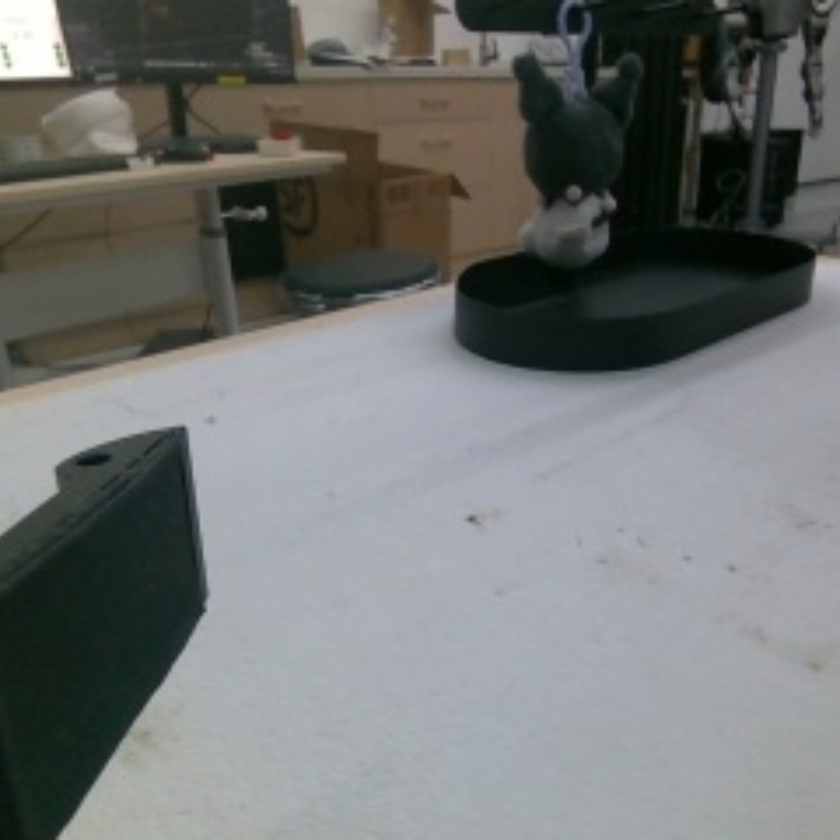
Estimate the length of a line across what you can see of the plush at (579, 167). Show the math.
Real size ≈ 10.6 cm
Edges: (579, 92), (579, 267)
Apparent size = 267 - 92 = 175 px
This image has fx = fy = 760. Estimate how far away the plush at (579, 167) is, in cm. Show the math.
Distance = focal length · real size / apparent size = 760 · 10.6 / 175 = 46.0 cm
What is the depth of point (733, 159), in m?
3.590
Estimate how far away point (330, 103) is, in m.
2.611
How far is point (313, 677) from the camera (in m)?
0.200
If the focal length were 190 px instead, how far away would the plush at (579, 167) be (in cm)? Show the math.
Distance = focal length · real size / apparent size = 190 · 10.6 / 175 = 11.5 cm
